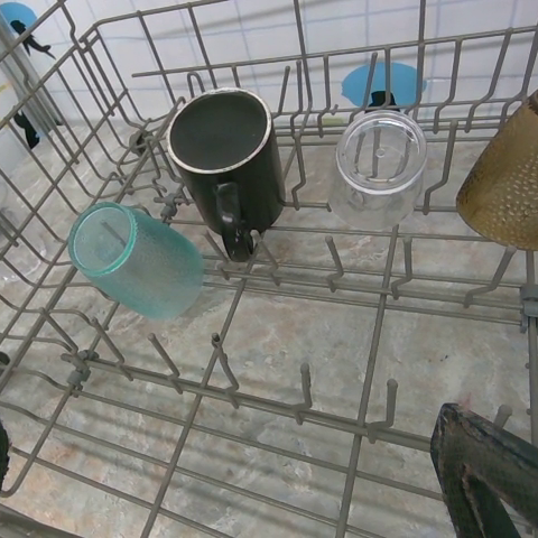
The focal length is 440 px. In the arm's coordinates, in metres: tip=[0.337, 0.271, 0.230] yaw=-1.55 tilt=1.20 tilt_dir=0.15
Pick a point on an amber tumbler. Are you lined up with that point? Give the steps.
Amber tumbler: at (519, 179)
Spot straight below the gripper: below the image
Gap right in the image ~ 0.150 m
Gap up in the image ~ 0.172 m
Image right, in the arm's axes = (cos(yaw), sin(yaw)) = (cos(-1.55), sin(-1.55)) = (0.021, -1.000)
Image up, in the arm's axes = (-sin(yaw), cos(yaw)) = (1.000, 0.021)
Move = gap right * image right + gap up * image up = 0.150 * (0.021, -1.000) + 0.172 * (1.000, 0.021) = (0.175, -0.146) m
New position = tip + move = (0.337, 0.271) + (0.175, -0.146) = (0.512, 0.125) m
Length of the move = sqrt(0.175**2 + (-0.146)**2) = 0.228 m
Lined up (within 0.02 m)? 0.228 >= 0.02, so no
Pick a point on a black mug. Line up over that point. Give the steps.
Black mug: at (228, 151)
Spot straight below the gripper: below the image
Gap right in the image ~ -0.018 m
Gap up in the image ~ 0.232 m
Image right, in the arm's axes = (cos(yaw), sin(yaw)) = (cos(-1.55), sin(-1.55)) = (0.021, -1.000)
Image up, in the arm's axes = (-sin(yaw), cos(yaw)) = (1.000, 0.021)
Move = gap right * image right + gap up * image up = -0.018 * (0.021, -1.000) + 0.232 * (1.000, 0.021) = (0.232, 0.023) m
New position = tip + move = (0.337, 0.271) + (0.232, 0.023) = (0.569, 0.294) m
Length of the move = sqrt(0.232**2 + 0.023**2) = 0.233 m
Lined up to begin with (within 0.02 m)? 0.233 >= 0.02, so no
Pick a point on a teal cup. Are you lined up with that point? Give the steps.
Teal cup: at (141, 260)
Spot straight below the gripper: below the image
Gap right in the image ~ -0.087 m
Gap up in the image ~ 0.166 m
Image right, in the arm's axes = (cos(yaw), sin(yaw)) = (cos(-1.55), sin(-1.55)) = (0.021, -1.000)
Image up, in the arm's axes = (-sin(yaw), cos(yaw)) = (1.000, 0.021)
Move = gap right * image right + gap up * image up = -0.087 * (0.021, -1.000) + 0.166 * (1.000, 0.021) = (0.164, 0.090) m
New position = tip + move = (0.337, 0.271) + (0.164, 0.090) = (0.501, 0.361) m
Length of the move = sqrt(0.164**2 + 0.090**2) = 0.187 m
Lined up (within 0.02 m)? 0.187 >= 0.02, so no
